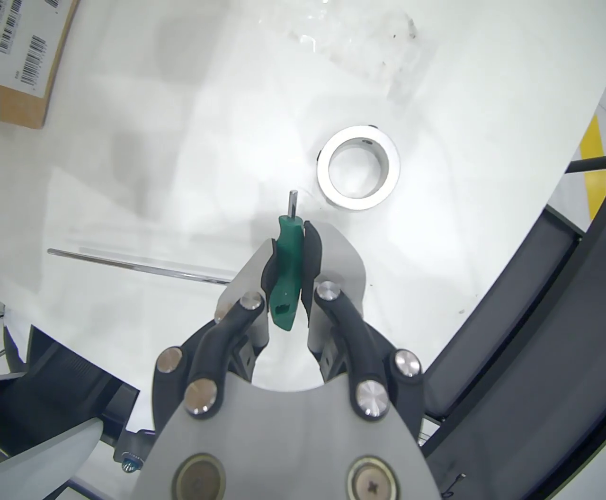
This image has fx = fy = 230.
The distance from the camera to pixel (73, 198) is 17 cm.
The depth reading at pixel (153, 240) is 17 cm.
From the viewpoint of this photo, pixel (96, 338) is 20 cm away.
